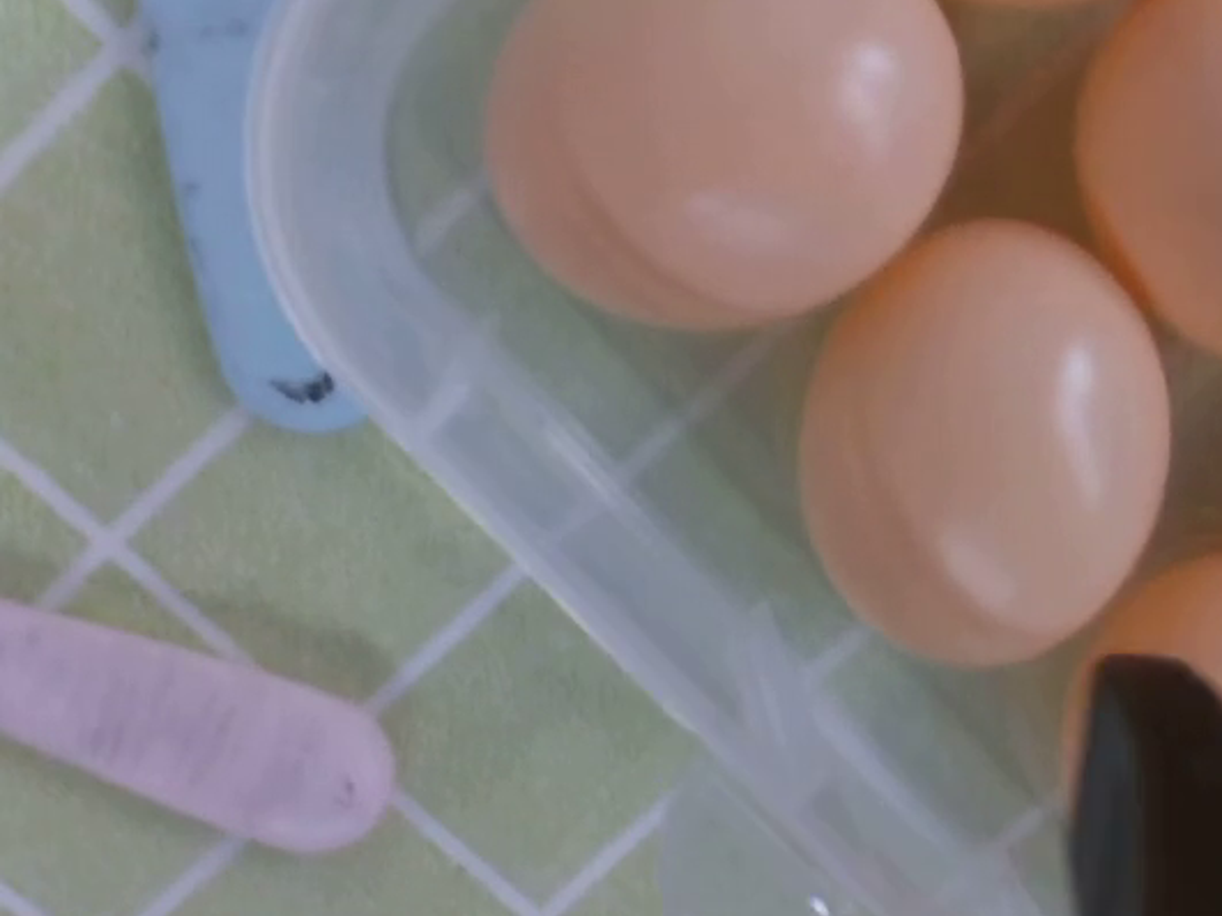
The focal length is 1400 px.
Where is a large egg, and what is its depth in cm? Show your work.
Pixel: (723, 134)
Endpoints: (489, 115), (960, 115)
Apparent size = 960 − 489 = 471 px
Actual size ≈ 5.0 cm
Distance from the camera = focal length × actual size / apparent size = 1400 × 5.0 / 471 = 14.9 cm
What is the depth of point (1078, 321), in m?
0.154
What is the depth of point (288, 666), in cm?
19.3
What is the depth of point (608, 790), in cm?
20.0
